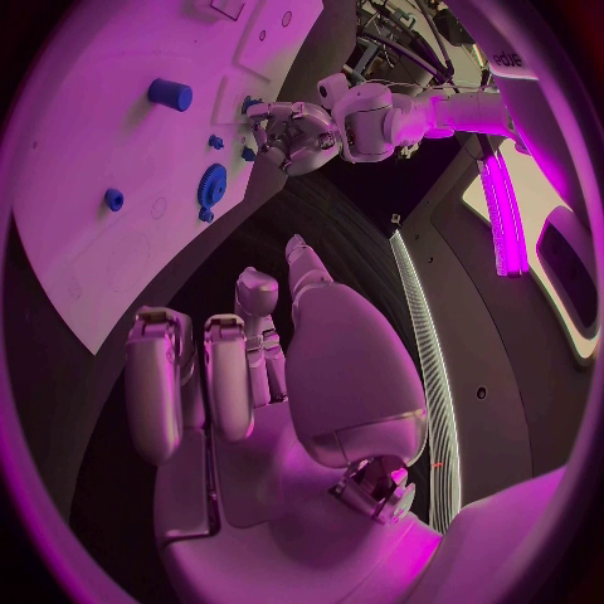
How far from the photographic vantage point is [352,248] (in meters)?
1.538

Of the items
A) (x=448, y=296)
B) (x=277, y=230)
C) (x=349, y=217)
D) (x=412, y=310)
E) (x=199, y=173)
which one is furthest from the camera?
(x=349, y=217)

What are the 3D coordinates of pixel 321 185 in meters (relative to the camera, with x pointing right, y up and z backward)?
(0.317, 1.223, -2.009)

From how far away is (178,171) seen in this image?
0.146 metres

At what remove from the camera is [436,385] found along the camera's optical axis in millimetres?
1053

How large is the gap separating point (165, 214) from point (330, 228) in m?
1.463

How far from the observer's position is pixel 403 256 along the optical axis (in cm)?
210.8

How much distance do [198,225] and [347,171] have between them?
2578 mm

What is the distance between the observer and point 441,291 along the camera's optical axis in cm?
136.8

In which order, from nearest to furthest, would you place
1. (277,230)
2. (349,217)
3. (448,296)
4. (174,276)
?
(174,276) → (277,230) → (448,296) → (349,217)

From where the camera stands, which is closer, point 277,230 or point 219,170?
point 219,170

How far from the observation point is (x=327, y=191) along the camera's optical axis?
6.604 ft

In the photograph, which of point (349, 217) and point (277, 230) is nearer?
point (277, 230)

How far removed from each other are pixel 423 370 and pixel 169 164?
1.774 m

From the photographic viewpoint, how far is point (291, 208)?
1245 millimetres

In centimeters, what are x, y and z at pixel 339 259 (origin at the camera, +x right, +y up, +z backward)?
(32.6, 26.5, -128.1)

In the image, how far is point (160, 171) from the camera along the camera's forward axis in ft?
0.397

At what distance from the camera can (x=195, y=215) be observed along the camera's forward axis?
23.1 cm

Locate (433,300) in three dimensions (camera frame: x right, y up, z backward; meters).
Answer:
(1.405, 0.018, -1.418)

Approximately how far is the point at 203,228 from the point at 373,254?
6.075 ft

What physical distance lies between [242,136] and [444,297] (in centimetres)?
189.3

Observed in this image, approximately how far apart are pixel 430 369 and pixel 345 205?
1855mm

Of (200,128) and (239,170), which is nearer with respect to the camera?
(200,128)
